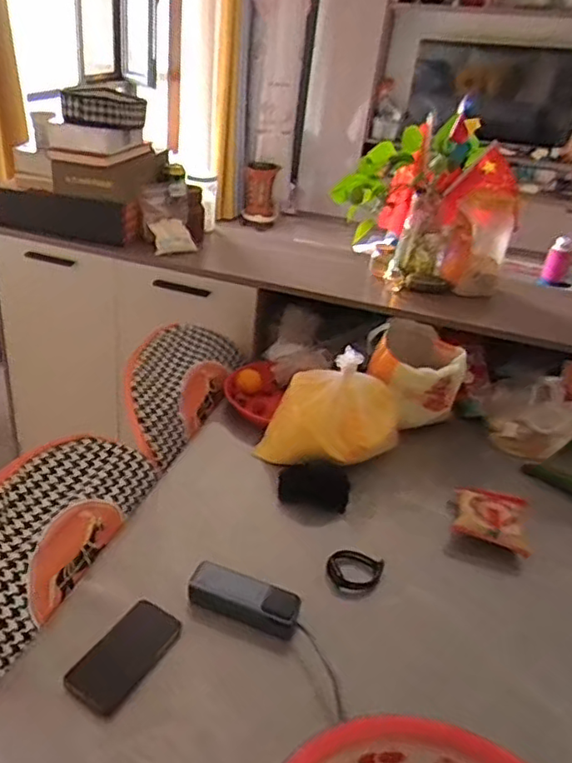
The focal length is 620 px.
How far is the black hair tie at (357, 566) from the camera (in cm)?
98.6
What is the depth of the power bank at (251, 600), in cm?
91.6
